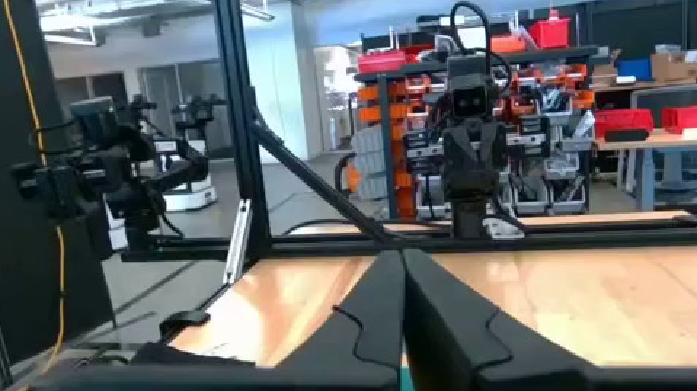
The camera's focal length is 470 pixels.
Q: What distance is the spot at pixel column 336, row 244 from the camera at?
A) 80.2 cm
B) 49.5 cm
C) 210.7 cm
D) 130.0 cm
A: A
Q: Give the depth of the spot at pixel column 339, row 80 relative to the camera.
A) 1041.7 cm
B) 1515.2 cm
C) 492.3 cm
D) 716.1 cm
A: C
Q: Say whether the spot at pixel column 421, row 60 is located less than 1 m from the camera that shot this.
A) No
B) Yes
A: A
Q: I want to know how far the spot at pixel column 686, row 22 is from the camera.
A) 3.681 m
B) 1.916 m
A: A
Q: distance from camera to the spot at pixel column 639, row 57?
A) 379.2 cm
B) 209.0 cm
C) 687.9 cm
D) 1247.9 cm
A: A
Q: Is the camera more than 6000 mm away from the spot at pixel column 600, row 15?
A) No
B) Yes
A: A
